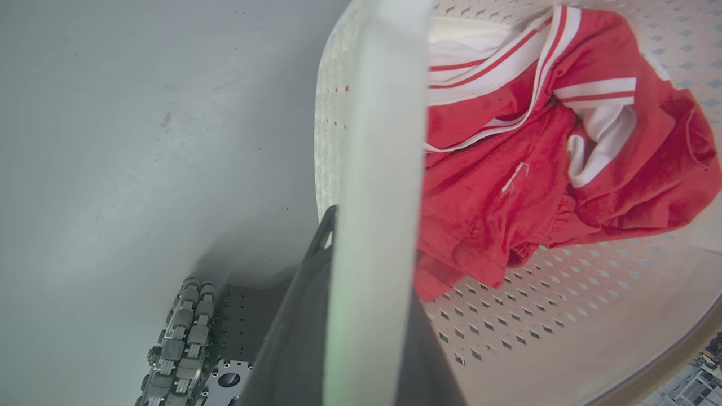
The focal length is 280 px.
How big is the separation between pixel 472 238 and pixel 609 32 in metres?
0.17

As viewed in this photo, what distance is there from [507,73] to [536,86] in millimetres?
23

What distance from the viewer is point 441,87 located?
0.20m

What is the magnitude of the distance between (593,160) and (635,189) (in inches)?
1.57

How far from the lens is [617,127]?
18.1cm

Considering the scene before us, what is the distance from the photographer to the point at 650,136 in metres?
0.17

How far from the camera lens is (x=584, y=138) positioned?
0.20 m

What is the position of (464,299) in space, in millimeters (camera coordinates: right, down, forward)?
(84, 85, 221)

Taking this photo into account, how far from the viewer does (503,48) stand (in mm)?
197

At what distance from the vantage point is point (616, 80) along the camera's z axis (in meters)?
0.18

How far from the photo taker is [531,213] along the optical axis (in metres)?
0.20

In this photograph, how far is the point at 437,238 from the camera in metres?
0.20

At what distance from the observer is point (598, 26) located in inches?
7.11

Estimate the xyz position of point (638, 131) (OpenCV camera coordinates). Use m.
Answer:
(0.182, -0.041, 0.173)

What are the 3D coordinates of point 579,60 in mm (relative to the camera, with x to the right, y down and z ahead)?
(155, -95, 189)

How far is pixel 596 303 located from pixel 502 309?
0.08m

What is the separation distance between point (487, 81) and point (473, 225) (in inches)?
4.17

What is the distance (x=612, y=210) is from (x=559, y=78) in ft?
0.34
